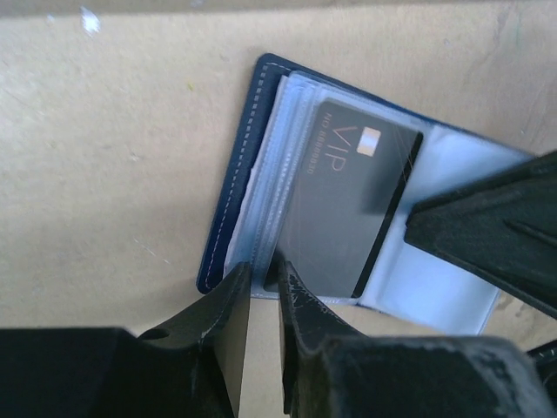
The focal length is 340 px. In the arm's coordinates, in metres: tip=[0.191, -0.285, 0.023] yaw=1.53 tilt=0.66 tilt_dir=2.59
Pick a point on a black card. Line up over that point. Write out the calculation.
Black card: at (354, 169)
Going straight down, the gripper lands at: (259, 263)
Offset right in the picture ≈ 0.041 m
Offset up in the picture ≈ 0.043 m
Picture right, in the arm's axes = (cos(yaw), sin(yaw)) = (cos(1.53), sin(1.53)) = (0.041, 0.999)
Picture up, in the arm's axes = (-sin(yaw), cos(yaw)) = (-0.999, 0.041)
Move = offset right × picture right + offset up × picture up = 0.041 × (0.041, 0.999) + 0.043 × (-0.999, 0.041) = (-0.041, 0.043) m
New position = tip + move = (0.191, -0.285) + (-0.041, 0.043) = (0.150, -0.242) m
Length of the move = √((-0.041)² + 0.043²) = 0.059 m
Lined up already (within 0.02 m)? 0.059 ≥ 0.02, so no
